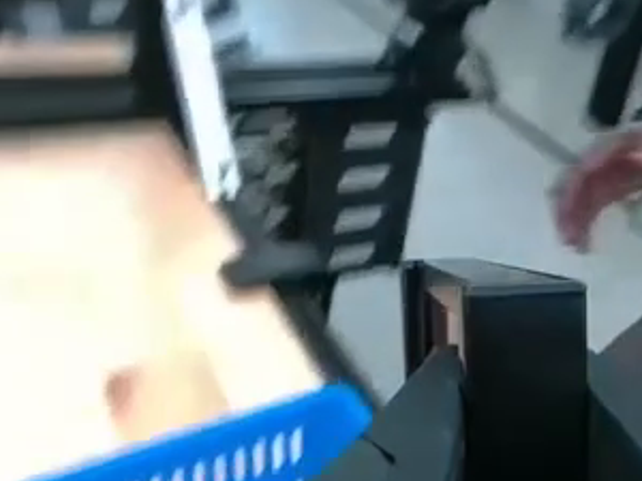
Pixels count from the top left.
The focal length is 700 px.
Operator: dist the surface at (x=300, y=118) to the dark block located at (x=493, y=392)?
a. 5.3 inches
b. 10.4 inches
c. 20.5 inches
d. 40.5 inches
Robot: c
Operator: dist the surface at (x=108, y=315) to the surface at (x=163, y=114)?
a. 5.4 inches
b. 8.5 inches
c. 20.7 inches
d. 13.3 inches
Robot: b
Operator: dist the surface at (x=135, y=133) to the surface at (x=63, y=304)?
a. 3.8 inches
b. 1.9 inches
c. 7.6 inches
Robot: c
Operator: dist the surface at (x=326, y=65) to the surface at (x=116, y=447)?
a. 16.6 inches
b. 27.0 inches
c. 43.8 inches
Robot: a
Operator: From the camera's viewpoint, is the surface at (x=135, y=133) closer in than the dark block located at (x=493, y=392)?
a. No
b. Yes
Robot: a
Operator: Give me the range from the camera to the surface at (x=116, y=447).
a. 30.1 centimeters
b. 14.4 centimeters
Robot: a
